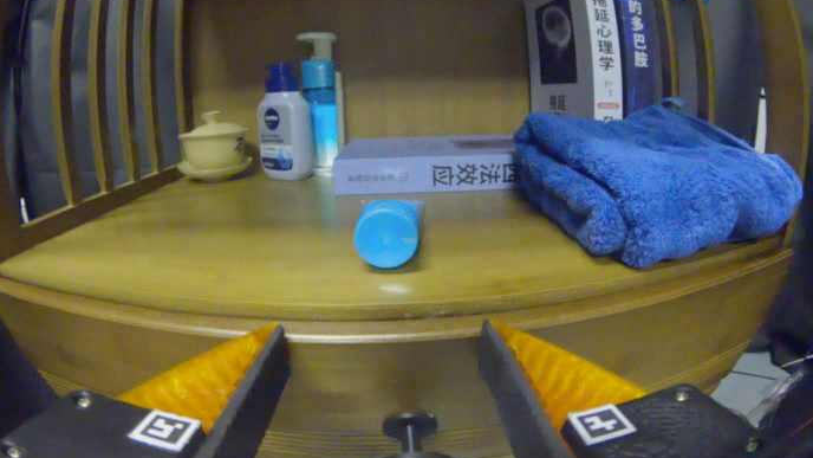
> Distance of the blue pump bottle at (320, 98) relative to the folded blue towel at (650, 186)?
Around 334 mm.
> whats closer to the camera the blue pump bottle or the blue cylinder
The blue cylinder.
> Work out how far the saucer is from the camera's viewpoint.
Around 392 mm.
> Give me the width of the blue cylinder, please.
Around 31 mm.
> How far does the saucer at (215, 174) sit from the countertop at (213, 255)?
Around 213 mm.
